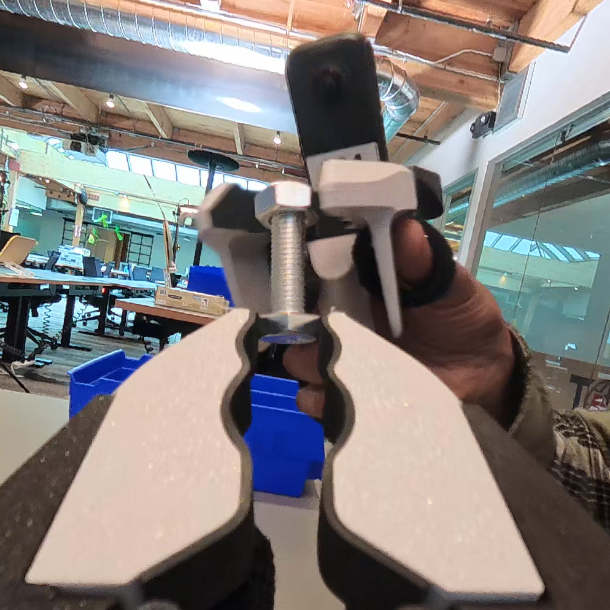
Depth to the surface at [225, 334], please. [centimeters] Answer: 11.3 centimeters
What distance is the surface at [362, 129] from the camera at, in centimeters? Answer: 26.8 centimeters
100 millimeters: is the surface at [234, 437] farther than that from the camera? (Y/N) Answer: N
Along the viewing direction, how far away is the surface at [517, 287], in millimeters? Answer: 4133 millimeters
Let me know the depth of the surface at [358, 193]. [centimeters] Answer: 14.9 centimeters
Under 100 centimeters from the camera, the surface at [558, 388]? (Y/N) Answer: N
